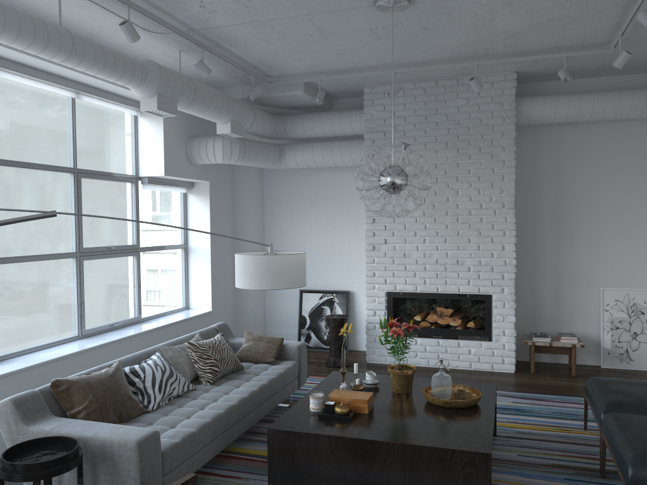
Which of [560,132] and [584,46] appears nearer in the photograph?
[584,46]

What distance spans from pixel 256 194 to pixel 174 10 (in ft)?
11.3

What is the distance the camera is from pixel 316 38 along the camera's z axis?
4.79 meters

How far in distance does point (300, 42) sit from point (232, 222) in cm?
302

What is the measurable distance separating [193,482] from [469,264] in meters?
4.13

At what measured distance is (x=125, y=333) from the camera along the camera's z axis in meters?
5.42

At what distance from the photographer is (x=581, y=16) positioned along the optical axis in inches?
171

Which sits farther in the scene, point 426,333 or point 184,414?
point 426,333

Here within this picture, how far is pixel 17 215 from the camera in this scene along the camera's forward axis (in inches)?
819

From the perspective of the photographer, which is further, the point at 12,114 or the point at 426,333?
the point at 12,114

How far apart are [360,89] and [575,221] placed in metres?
2.91

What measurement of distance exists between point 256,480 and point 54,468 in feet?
4.33

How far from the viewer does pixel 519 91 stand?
21.2 feet

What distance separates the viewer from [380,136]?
639 centimetres

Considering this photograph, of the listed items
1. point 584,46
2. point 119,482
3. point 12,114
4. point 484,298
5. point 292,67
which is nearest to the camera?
point 119,482

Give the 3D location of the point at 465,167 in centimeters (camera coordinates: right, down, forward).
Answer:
(156, -82, 613)

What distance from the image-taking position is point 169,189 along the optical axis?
6504mm

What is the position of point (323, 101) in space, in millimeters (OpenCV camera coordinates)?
(4, -1732, 6871)

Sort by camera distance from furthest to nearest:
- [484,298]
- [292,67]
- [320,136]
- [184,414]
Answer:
[320,136] → [484,298] → [292,67] → [184,414]

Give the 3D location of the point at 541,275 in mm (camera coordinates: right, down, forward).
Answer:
(2522, 376, 6473)

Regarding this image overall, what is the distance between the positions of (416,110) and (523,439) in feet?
12.0

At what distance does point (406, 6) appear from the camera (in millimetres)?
4020

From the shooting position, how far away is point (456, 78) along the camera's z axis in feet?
20.1
